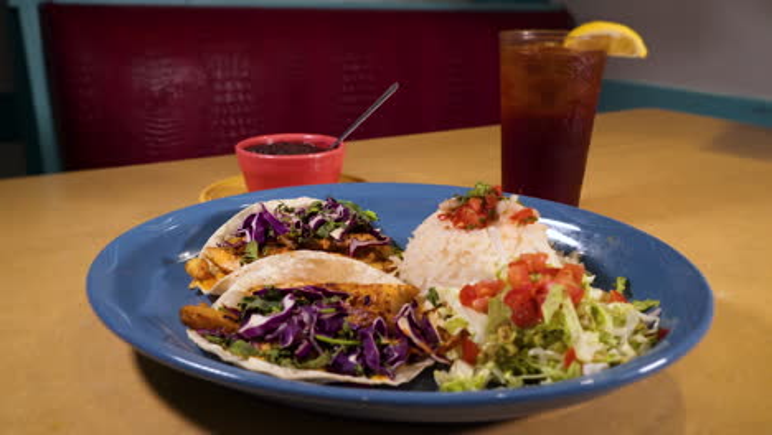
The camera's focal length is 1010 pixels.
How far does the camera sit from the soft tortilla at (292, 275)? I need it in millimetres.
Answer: 624 mm
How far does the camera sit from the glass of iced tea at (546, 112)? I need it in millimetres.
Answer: 752 mm
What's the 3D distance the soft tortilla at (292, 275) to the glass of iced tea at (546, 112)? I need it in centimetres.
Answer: 24.6 cm
